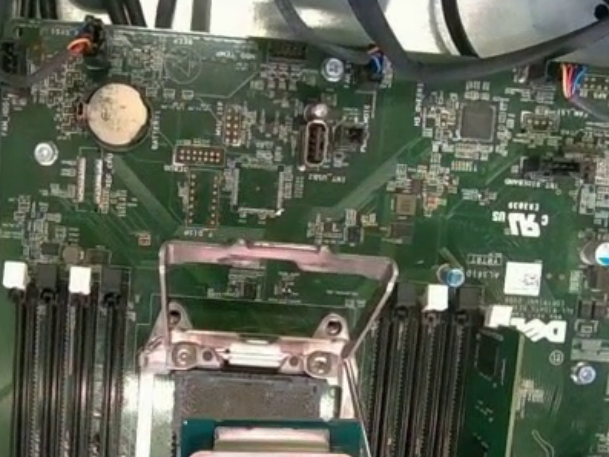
Q: Give me the depth of the motherboard at x=252, y=135.
A: 21.1 centimetres.
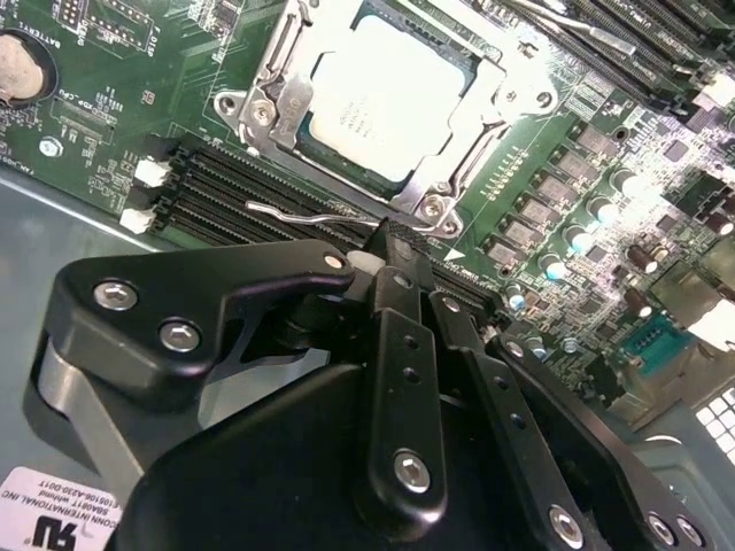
Q: Give me the depth of pixel x=294, y=467.
A: 6.5 centimetres.
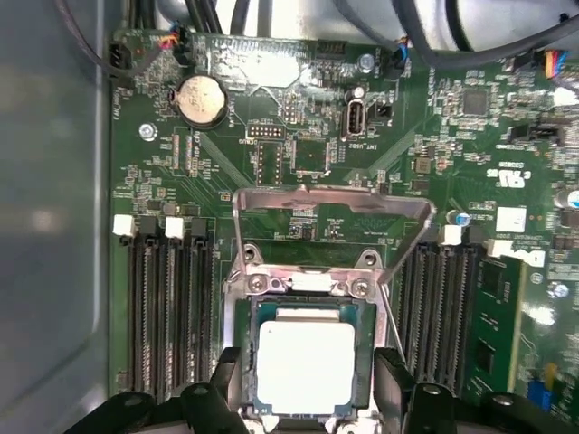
Q: Give me the depth of the cpu at x=306, y=357.
A: 16.2 centimetres.
